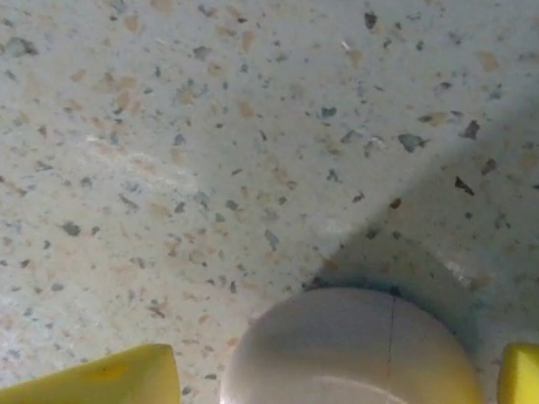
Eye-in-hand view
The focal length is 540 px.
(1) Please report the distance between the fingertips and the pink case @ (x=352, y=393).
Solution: My estimate: 0.6 cm.
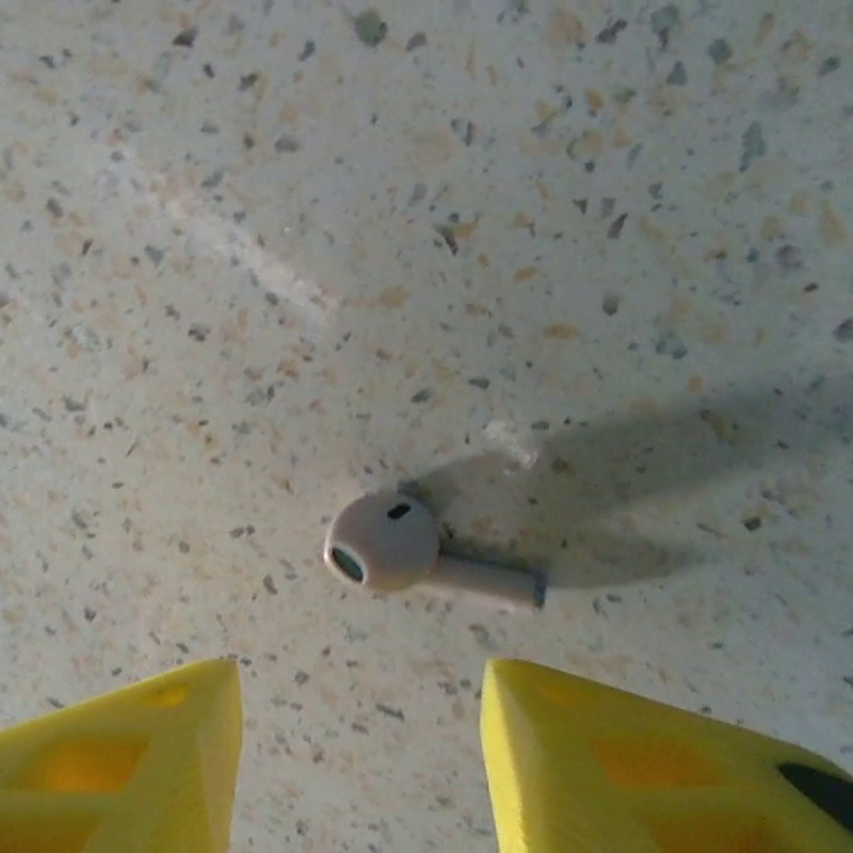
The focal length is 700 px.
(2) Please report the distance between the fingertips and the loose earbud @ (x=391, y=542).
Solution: My estimate: 2.0 cm.
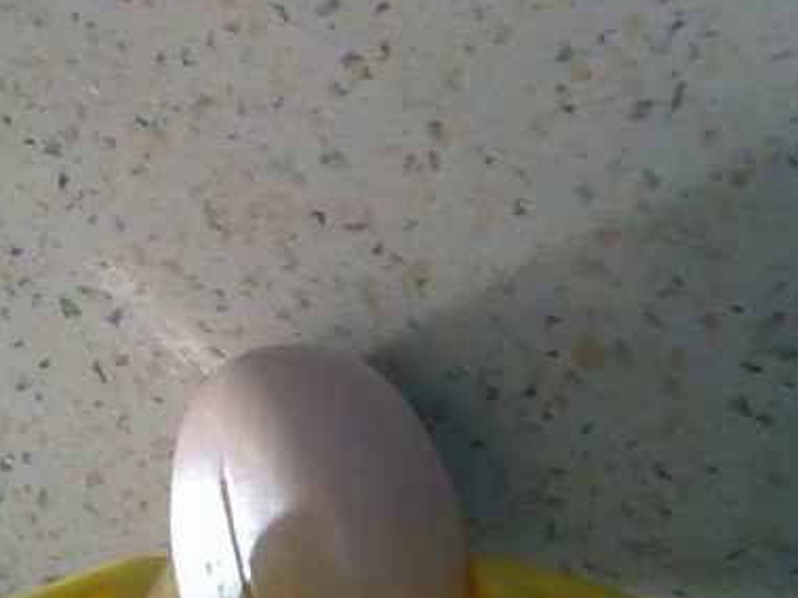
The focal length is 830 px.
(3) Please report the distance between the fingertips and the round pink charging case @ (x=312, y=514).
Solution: My estimate: 1.2 cm.
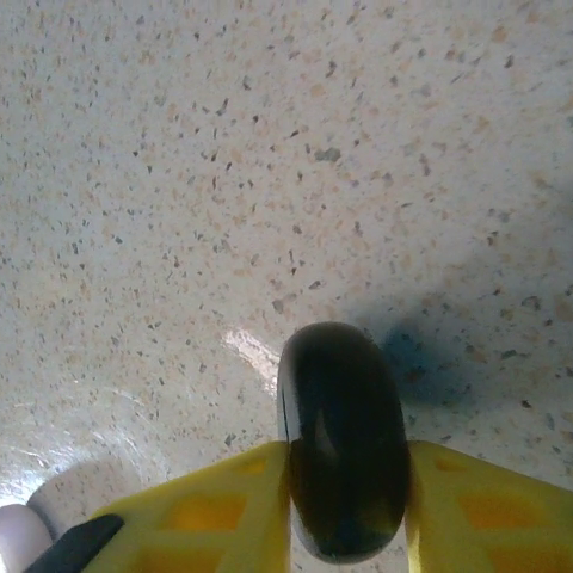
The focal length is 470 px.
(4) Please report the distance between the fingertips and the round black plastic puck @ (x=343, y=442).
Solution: My estimate: 1.5 cm.
